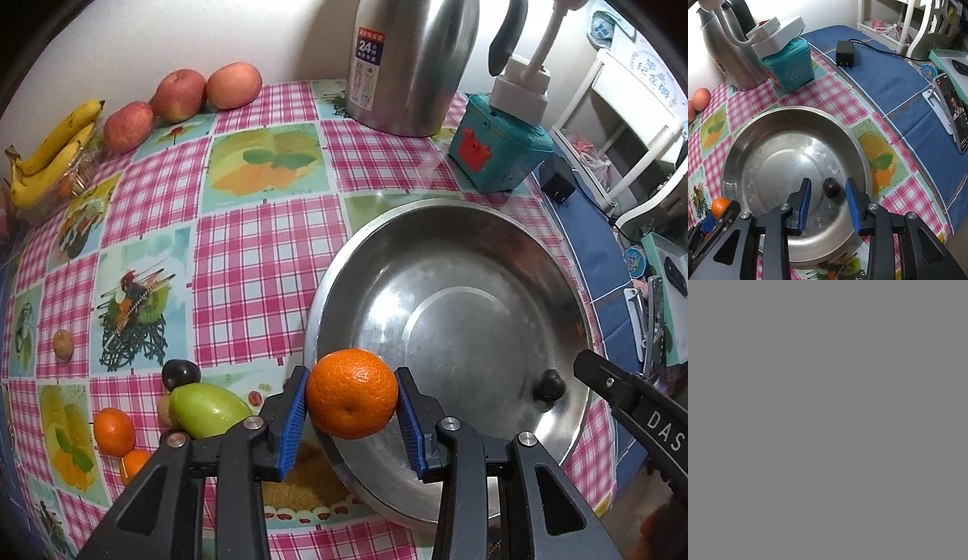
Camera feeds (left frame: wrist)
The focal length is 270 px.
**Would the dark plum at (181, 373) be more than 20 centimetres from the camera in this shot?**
No

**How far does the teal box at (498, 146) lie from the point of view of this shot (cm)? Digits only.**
17.6

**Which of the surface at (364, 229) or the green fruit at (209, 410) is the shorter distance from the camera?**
green fruit at (209, 410)

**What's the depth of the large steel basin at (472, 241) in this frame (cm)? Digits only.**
19.6

